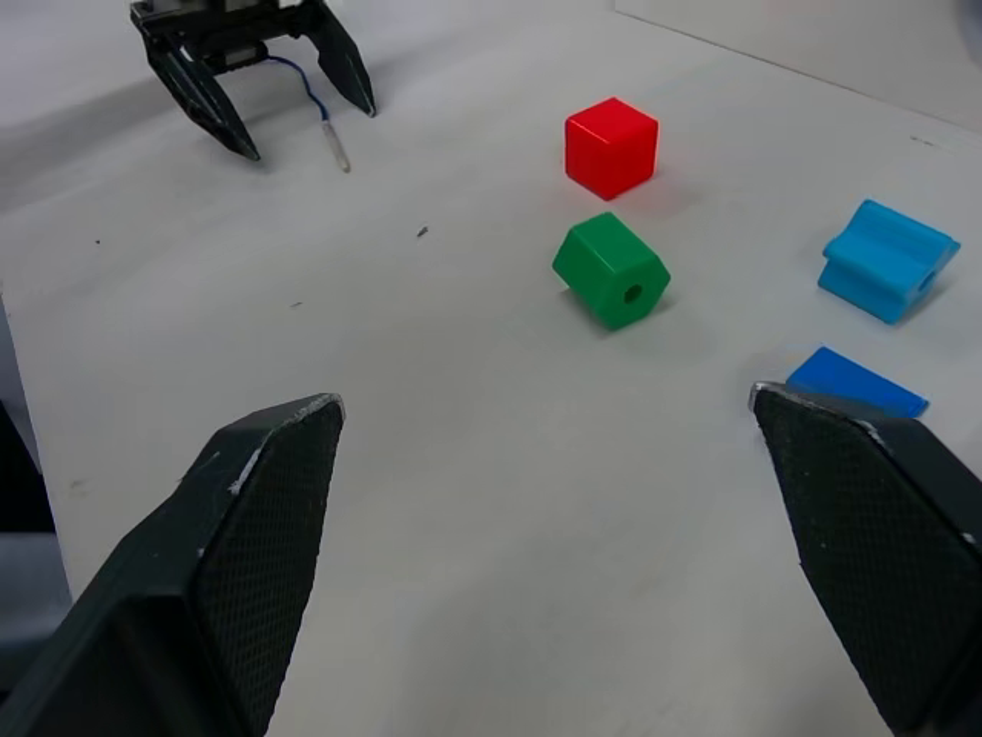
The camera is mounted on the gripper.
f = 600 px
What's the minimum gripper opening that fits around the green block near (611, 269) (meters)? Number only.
0.028

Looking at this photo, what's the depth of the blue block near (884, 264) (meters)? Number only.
0.197

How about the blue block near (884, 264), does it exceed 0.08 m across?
no

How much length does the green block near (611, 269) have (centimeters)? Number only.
4.0

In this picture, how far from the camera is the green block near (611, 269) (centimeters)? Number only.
19.5

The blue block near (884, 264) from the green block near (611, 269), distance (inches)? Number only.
3.6

